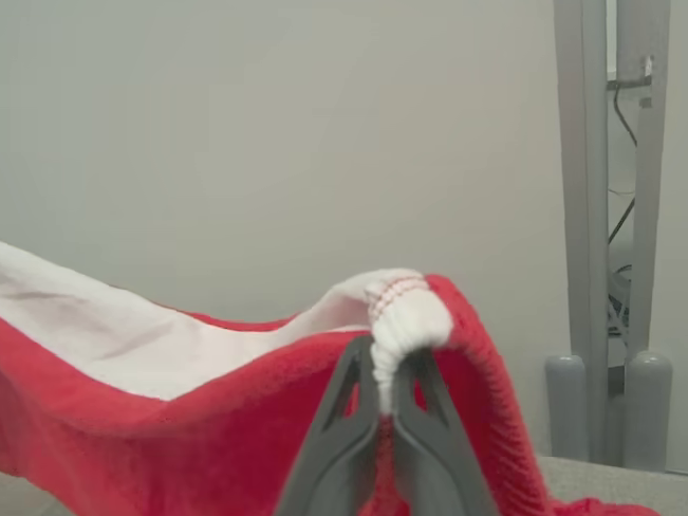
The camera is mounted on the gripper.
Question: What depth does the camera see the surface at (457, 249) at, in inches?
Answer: 19.5

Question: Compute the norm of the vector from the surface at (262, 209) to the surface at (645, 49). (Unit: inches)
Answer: 15.2

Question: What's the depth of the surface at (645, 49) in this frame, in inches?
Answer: 14.6

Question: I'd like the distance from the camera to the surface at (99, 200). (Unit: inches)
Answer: 27.5

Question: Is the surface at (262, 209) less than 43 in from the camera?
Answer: yes

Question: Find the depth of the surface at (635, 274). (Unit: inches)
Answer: 17.1

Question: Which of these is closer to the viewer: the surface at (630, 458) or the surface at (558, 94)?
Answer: surface at (558, 94)

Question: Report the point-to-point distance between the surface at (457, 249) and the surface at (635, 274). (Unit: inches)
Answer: 6.2

